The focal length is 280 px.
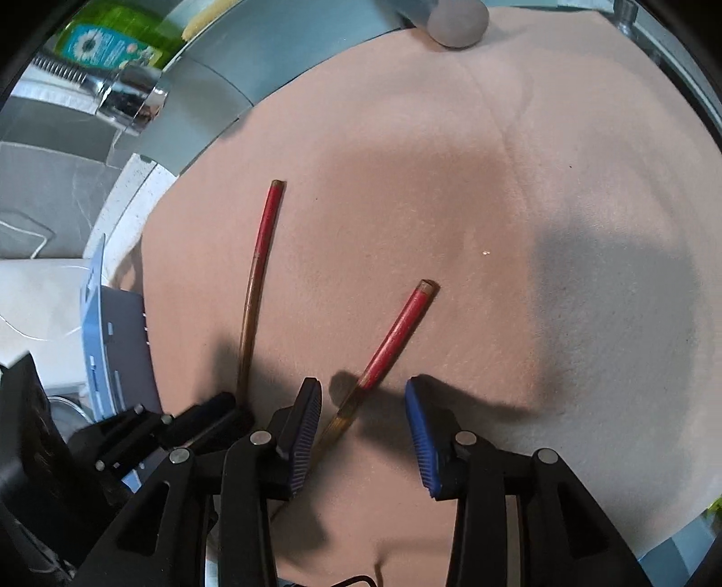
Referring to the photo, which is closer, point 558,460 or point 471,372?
point 558,460

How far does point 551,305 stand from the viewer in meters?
0.096

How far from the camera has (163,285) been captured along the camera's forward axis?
217mm

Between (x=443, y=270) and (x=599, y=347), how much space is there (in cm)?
8.0

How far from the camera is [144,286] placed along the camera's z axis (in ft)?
0.816

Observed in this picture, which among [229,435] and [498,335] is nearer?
[498,335]

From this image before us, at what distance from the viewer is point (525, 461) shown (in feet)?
0.226

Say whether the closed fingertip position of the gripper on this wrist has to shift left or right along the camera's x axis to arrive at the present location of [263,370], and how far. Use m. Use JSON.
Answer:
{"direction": "left", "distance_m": 0.059}

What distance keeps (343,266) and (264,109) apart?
151 millimetres

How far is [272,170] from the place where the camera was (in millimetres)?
154

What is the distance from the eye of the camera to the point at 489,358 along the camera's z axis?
4.22 inches

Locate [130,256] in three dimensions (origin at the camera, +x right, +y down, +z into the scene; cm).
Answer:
(-35.1, -8.6, 30.4)

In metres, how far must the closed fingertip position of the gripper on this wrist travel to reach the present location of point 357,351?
0.019

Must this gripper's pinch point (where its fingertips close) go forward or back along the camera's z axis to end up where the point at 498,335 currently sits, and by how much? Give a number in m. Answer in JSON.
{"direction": "back", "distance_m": 0.023}

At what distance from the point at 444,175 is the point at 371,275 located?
59mm

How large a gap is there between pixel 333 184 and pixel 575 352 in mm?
143

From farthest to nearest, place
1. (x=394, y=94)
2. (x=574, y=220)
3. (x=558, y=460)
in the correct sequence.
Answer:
(x=394, y=94), (x=574, y=220), (x=558, y=460)

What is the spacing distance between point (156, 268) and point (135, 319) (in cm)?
7.2

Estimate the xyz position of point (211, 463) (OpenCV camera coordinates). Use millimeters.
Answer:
(-47, 47, 68)

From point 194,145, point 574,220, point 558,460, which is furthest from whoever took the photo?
point 194,145

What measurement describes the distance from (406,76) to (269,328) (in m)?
0.171

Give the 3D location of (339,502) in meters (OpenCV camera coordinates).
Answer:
(-0.014, 0.111, 0.136)

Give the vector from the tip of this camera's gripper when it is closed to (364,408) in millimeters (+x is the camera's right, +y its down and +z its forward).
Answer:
(0, 10, 0)

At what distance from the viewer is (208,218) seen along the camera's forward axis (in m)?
0.181

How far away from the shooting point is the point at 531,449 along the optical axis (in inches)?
3.86

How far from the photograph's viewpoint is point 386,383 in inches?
4.93
